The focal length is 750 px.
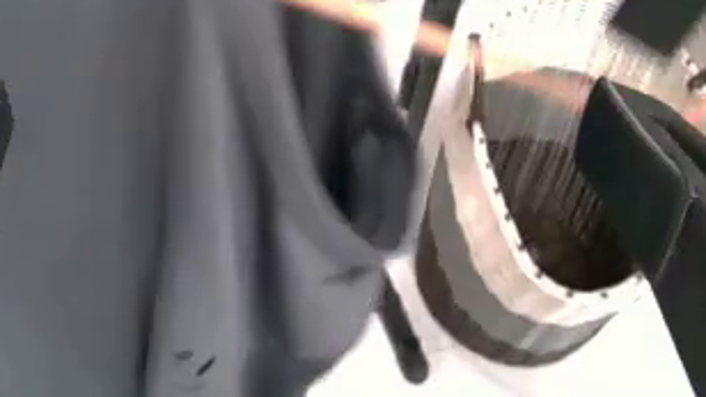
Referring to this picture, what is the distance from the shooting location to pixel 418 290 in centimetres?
128.5

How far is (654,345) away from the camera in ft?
4.238

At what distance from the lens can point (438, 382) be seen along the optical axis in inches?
47.57

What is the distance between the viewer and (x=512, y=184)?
134.2 centimetres

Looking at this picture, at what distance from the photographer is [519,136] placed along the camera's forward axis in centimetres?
131.4

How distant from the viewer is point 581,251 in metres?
1.308

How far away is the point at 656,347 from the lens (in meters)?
1.291

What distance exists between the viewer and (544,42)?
1.168m

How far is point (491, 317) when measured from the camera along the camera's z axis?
1.048 metres
